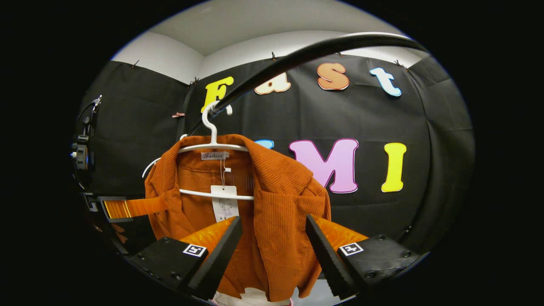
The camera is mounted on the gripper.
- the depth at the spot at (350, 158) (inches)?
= 22.0
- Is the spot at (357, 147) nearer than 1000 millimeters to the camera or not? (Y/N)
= Y
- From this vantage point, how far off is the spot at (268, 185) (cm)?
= 18.0
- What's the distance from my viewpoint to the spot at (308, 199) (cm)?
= 18.9
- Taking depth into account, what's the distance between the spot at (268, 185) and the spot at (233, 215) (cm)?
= 10.0
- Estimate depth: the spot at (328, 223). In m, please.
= 0.106
